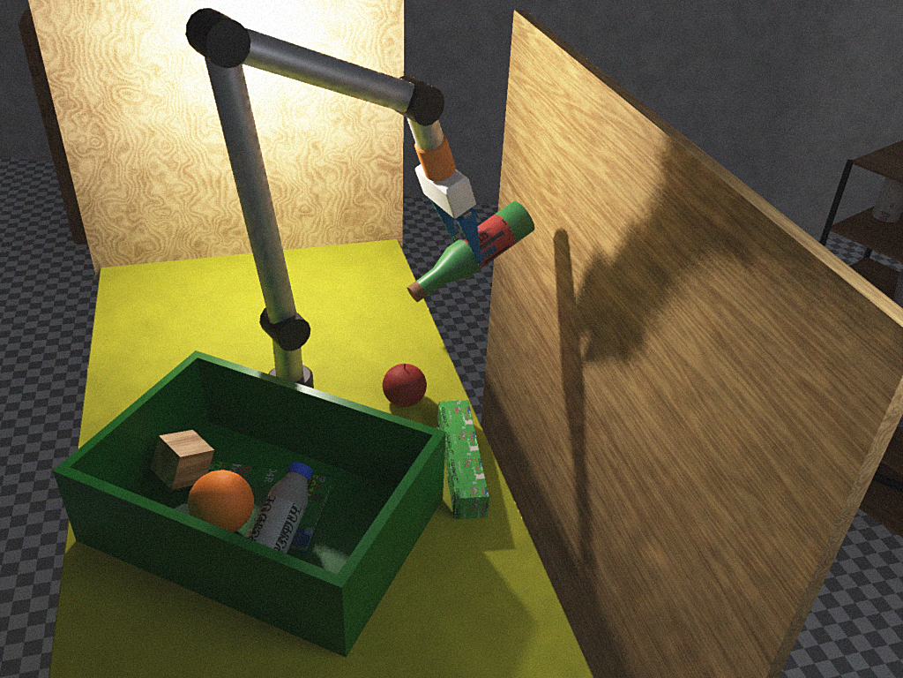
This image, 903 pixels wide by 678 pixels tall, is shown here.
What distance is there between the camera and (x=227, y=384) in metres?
1.142

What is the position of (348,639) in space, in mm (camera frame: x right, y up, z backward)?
(-112, -326, -902)

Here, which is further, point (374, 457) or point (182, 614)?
point (374, 457)

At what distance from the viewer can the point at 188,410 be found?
1.151 meters

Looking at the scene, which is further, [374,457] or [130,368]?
[130,368]

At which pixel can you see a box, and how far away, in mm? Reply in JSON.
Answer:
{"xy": [463, 461], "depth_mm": 1110}

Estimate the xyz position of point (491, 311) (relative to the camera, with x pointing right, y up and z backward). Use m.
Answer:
(0.090, 0.062, -1.857)

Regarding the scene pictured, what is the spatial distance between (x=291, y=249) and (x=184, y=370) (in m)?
0.553

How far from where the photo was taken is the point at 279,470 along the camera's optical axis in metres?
1.116

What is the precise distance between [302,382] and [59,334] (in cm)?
190.6

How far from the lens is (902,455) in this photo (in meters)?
2.200

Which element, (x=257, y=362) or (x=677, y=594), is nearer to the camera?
(x=677, y=594)

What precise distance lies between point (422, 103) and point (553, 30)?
235.7cm

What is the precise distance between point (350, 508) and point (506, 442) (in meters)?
0.830

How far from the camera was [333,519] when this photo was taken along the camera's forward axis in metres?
1.065

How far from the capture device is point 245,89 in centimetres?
96.6

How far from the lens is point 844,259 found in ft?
11.235

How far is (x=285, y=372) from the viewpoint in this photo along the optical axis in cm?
122.3
